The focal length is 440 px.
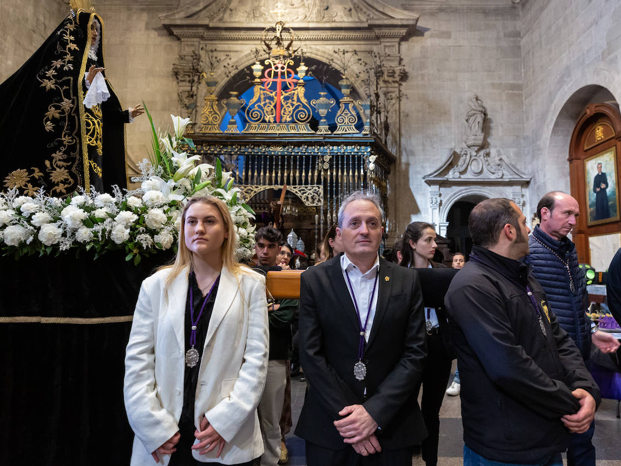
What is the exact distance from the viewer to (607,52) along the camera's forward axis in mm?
7611

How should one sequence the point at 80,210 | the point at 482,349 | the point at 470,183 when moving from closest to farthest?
the point at 482,349 → the point at 80,210 → the point at 470,183

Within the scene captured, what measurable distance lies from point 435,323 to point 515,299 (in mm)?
1397

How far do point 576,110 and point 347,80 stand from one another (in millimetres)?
4933

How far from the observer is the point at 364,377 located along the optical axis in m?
1.82

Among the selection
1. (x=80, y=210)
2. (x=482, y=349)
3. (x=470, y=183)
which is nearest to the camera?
(x=482, y=349)

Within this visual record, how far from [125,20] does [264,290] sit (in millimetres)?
12578

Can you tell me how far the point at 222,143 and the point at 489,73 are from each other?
23.3 ft

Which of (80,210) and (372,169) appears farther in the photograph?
(372,169)

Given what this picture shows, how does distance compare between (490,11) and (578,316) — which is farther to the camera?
(490,11)

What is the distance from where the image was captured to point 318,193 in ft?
28.7

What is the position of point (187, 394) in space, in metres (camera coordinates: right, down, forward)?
(-0.50, 0.66, 1.82)

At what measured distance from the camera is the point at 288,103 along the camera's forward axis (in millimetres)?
9474

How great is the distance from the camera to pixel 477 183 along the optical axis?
10.6m

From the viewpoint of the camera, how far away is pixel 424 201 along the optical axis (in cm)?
1076

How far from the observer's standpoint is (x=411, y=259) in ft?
10.3

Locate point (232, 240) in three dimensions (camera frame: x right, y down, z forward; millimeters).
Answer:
(-357, 33, 2042)

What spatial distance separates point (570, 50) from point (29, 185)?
9966mm

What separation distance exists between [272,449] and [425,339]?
1513 mm

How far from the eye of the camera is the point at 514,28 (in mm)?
11166

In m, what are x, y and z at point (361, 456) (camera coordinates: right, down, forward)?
(0.21, 0.92, 1.80)

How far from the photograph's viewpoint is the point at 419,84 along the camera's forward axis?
11162 millimetres

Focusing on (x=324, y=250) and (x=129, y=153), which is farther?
(x=129, y=153)
